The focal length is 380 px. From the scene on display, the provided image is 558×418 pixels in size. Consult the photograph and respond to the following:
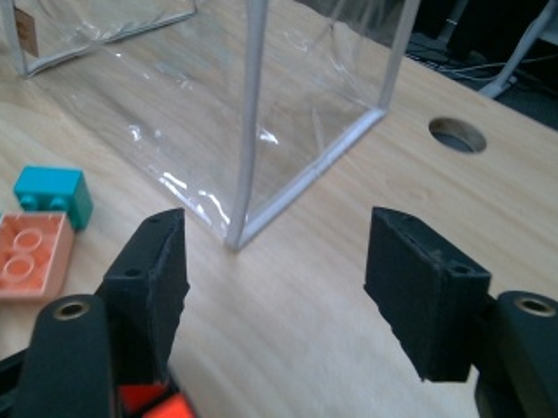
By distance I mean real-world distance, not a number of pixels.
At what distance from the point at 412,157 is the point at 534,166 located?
4.13 inches

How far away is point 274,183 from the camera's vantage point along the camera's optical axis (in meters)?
0.27

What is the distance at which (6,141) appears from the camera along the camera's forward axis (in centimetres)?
24.7

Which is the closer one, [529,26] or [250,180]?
[250,180]

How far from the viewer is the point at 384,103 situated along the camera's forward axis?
1.125ft

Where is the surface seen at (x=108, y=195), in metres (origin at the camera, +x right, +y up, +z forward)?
(-0.108, 0.008, 0.233)

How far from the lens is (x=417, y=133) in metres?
0.33

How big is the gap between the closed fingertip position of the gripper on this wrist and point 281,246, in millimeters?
119

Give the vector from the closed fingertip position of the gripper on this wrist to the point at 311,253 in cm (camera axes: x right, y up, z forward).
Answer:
(2.0, -2.0, 11.9)

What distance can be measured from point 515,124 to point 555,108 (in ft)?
5.45

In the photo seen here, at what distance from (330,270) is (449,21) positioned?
7.032 ft

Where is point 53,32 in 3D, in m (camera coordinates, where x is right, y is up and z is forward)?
(-0.218, 0.172, 0.347)

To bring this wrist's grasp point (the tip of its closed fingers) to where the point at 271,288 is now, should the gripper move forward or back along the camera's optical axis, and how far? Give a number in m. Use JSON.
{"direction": "forward", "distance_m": 0.099}

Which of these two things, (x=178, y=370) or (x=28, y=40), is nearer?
(x=178, y=370)

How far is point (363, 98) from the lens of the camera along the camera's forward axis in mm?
355

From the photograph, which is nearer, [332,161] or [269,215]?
[269,215]

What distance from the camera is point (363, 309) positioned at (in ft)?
0.70

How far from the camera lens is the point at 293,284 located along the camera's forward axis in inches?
8.49

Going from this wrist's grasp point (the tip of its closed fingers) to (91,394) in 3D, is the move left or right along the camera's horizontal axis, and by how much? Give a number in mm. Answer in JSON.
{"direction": "left", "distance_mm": 23}

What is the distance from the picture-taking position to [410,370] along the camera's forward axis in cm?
19.5

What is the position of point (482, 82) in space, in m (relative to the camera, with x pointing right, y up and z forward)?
(0.879, 0.551, 1.728)

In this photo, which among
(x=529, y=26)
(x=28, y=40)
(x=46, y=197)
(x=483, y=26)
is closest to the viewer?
(x=46, y=197)

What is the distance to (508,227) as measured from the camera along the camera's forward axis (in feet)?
0.90

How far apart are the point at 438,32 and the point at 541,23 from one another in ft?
1.73

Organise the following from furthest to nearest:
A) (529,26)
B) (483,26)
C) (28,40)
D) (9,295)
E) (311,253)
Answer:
1. (483,26)
2. (529,26)
3. (28,40)
4. (311,253)
5. (9,295)

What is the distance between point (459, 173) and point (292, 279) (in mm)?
172

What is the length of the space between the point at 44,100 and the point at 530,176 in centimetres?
38.8
